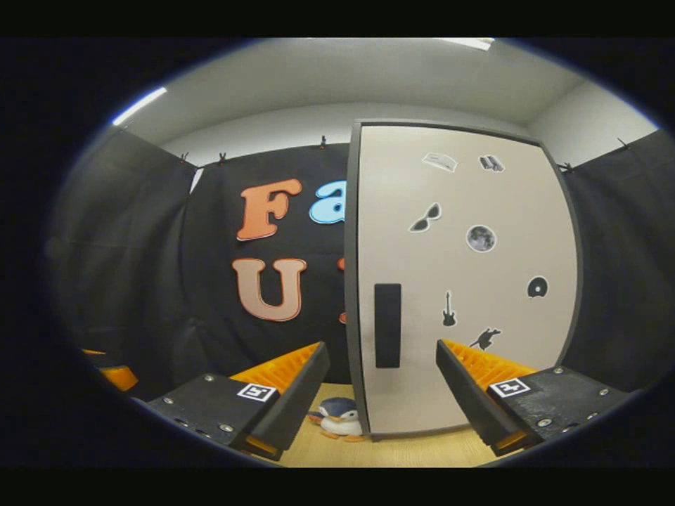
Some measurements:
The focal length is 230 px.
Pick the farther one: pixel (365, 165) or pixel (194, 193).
Pixel (194, 193) is the farther one.
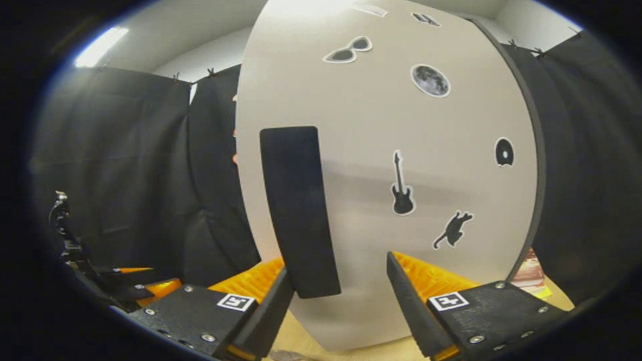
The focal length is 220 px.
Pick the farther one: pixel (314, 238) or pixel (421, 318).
Pixel (314, 238) is the farther one.
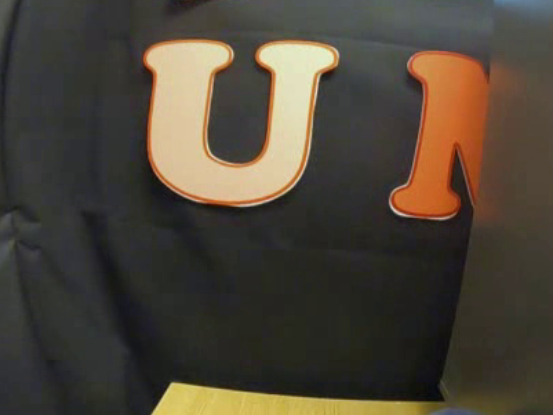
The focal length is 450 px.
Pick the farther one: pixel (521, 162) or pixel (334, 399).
Pixel (334, 399) is the farther one.
